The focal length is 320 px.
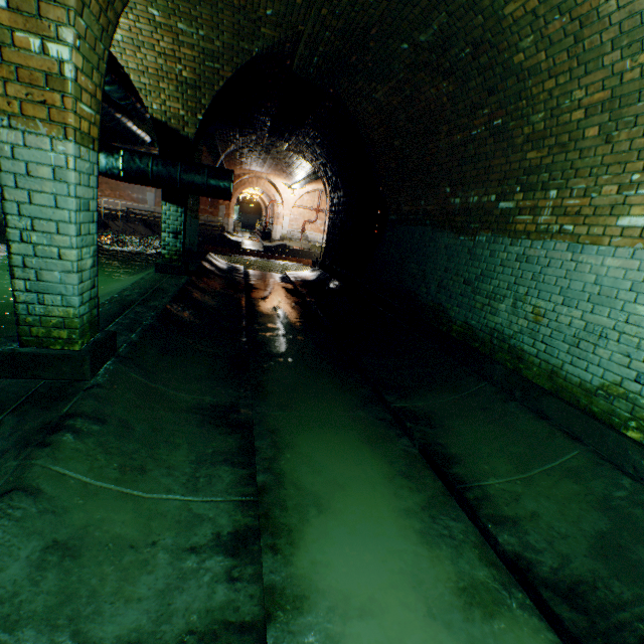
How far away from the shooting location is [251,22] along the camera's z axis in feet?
16.1

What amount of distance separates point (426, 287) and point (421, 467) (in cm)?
367

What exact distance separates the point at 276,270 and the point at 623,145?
23369 mm

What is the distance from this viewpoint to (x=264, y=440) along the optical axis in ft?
10.0

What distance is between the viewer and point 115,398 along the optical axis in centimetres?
262

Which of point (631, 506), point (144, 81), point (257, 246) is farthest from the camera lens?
point (257, 246)

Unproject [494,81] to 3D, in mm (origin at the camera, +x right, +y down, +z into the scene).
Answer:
(2128, -2972, 3971)

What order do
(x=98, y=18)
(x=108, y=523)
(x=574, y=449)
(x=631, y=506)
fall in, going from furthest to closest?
(x=574, y=449) > (x=631, y=506) > (x=98, y=18) > (x=108, y=523)

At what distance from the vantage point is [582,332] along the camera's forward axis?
10.7ft

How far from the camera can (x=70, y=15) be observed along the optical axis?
1.99 meters

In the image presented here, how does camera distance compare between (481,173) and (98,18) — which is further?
(481,173)

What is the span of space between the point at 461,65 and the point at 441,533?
5.35 metres

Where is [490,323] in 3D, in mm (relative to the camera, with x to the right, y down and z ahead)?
(2308, 21, 4410)

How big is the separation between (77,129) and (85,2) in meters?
0.75

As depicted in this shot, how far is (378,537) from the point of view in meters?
2.26

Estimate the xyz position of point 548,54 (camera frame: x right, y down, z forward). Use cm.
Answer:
(231, -272, 328)

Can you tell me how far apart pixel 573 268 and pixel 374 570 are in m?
3.42

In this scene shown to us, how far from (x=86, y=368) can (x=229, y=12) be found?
5.44 m

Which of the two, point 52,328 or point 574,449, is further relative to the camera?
point 574,449

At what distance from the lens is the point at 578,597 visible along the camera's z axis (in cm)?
194

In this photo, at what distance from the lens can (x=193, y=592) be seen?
1627 millimetres

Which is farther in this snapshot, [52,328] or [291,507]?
[52,328]

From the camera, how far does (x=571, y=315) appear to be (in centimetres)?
337
